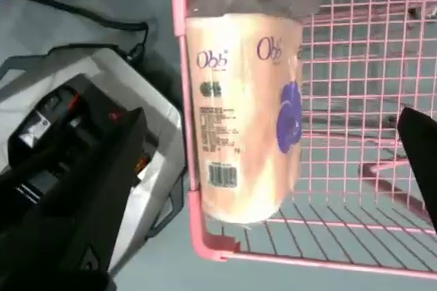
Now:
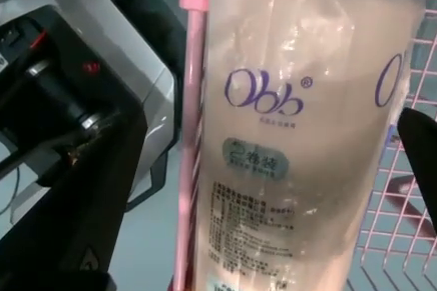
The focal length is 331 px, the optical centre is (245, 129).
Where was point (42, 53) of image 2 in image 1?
[75, 112]
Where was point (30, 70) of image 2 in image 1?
[70, 123]
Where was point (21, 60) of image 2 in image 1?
[60, 120]
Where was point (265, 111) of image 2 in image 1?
[213, 66]
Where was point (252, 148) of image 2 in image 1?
[211, 84]
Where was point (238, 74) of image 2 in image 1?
[200, 54]
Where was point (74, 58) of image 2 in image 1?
[102, 110]
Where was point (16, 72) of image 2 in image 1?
[56, 130]
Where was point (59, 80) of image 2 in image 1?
[90, 130]
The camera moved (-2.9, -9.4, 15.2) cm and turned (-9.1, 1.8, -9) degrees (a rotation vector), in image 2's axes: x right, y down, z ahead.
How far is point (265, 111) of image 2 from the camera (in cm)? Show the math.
Same point in image 1: (213, 66)
Lens distortion: small
Without the rotation = (213, 66) rotated by (9.1, -1.8, 9) degrees = (216, 4)
Shift in y = 4 - 111 = -107 px
Pixels from centre = 4 - 129 = -125 px
Depth = (focal length * move down - pixels from centre * move ahead) / shift = (331 * (-9.4) - (-125) * 15.2) / (-107) = (-3111.4 - (-1900)) / (-107) = -1211.4 / (-107) = 11.3 cm
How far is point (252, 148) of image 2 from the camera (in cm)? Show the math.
Same point in image 1: (211, 84)
Lens distortion: small
Without the rotation = (211, 84) rotated by (9.1, -1.8, 9) degrees = (211, 23)
Shift in y = 23 - 148 = -125 px
Pixels from centre = 23 - 129 = -106 px
Depth = (focal length * move down - pixels from centre * move ahead) / shift = (331 * (-9.4) - (-106) * 15.2) / (-125) = (-3111.4 - (-1611.2)) / (-125) = -1500.2 / (-125) = 12.0 cm
